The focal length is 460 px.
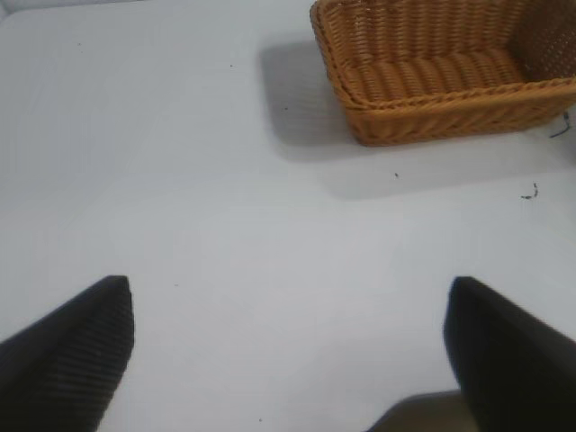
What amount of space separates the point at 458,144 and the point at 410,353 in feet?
0.70

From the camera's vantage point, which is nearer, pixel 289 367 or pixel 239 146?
pixel 289 367

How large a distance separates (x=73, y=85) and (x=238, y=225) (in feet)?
0.87

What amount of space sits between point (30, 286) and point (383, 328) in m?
0.28

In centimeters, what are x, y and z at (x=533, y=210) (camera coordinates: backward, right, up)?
(-40.5, 20.7, -0.5)

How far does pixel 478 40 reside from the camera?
51.6 cm

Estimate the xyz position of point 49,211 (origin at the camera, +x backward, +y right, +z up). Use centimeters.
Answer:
(-41.0, -21.3, -0.7)

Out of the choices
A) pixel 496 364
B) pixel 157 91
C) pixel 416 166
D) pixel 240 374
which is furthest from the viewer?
pixel 157 91

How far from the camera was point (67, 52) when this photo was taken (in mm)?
540

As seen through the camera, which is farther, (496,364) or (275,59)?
(275,59)

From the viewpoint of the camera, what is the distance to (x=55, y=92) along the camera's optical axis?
500 millimetres

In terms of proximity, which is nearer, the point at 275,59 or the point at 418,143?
the point at 418,143

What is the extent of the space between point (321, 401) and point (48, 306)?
0.22 m

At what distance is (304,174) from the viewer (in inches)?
16.89

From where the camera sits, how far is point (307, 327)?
34.3 centimetres

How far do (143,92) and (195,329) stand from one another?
27.7cm

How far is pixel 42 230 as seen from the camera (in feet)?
1.31

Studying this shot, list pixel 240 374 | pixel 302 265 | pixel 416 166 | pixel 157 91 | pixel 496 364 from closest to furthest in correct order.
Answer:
pixel 496 364 → pixel 240 374 → pixel 302 265 → pixel 416 166 → pixel 157 91

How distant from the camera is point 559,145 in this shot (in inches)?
17.70

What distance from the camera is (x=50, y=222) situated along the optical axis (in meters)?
0.40

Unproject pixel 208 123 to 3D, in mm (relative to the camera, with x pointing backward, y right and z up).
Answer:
(-470, -86, 81)

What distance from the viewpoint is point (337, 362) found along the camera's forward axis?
0.33 meters

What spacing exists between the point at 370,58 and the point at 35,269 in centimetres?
38.2
